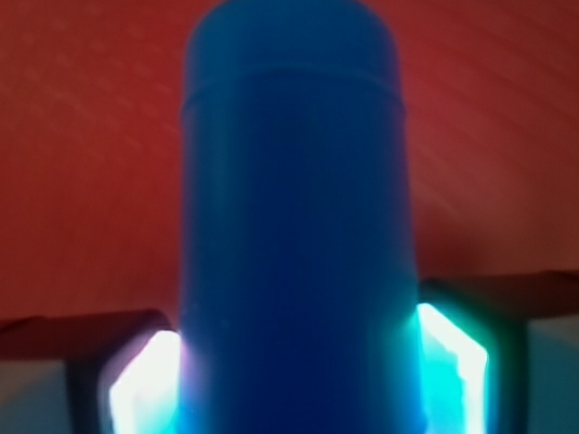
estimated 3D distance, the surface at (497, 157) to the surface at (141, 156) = 9.0 centimeters.
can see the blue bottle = Yes.
